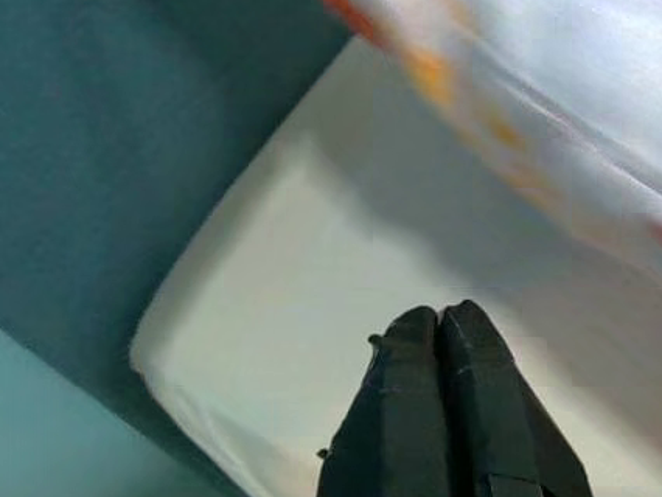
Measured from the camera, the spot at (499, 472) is 0.068 m away.
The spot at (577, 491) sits 0.071 m from the camera.
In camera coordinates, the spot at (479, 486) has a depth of 0.067 m.
